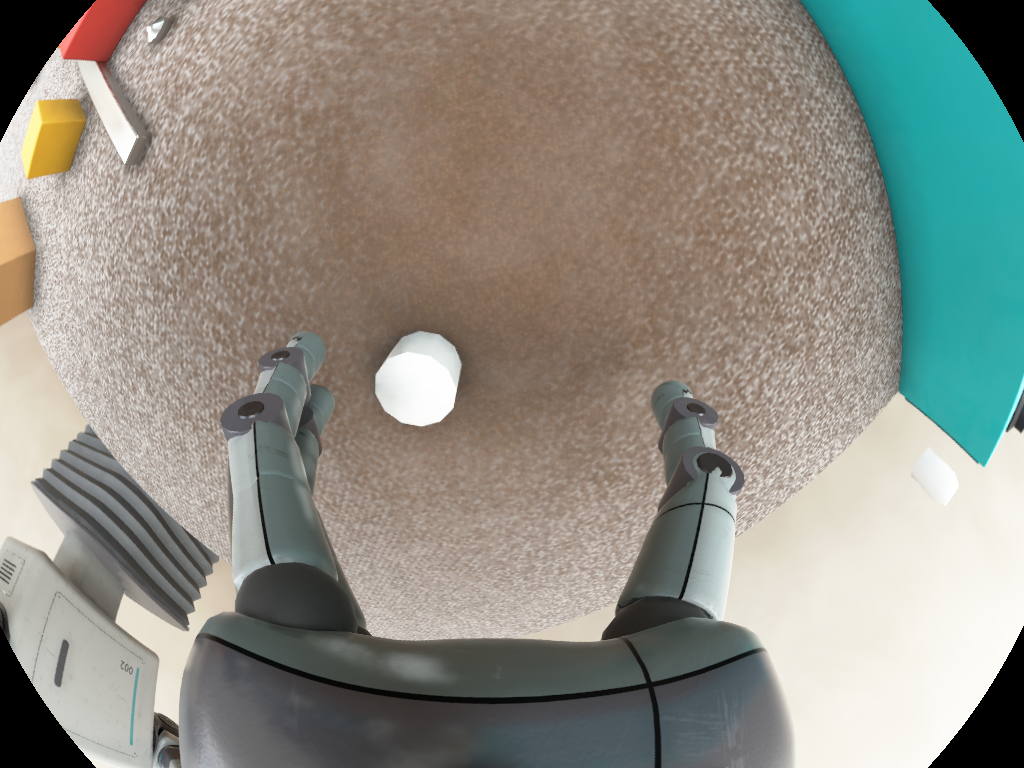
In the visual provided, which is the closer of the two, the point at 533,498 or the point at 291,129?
the point at 291,129

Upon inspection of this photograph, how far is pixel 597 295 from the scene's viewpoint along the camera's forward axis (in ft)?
0.488

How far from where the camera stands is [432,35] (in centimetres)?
8.7

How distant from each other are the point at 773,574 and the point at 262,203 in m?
1.272

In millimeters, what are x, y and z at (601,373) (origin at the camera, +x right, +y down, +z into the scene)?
(45, -5, 168)

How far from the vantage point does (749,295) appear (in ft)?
0.489

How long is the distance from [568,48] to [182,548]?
78.7cm

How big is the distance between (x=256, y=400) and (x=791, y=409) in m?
0.292

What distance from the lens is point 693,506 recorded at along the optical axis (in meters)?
0.066

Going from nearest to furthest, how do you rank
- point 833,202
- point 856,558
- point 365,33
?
1. point 365,33
2. point 833,202
3. point 856,558

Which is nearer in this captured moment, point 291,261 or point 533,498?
point 291,261

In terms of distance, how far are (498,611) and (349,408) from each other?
0.259 meters

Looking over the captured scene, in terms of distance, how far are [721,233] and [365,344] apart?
0.183m

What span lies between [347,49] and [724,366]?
0.828ft

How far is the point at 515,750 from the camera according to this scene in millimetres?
16

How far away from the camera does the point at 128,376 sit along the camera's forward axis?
15.0 centimetres

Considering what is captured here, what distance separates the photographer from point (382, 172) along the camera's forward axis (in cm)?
11.8

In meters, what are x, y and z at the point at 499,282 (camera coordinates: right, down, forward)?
(-0.005, -0.044, 0.144)

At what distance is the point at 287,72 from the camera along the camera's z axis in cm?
8.5

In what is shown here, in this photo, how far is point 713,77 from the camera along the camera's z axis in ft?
0.310

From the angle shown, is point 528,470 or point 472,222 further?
point 528,470

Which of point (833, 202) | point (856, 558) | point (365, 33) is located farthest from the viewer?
point (856, 558)

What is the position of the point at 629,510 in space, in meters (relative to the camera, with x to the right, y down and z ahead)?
(0.083, 0.090, 0.221)
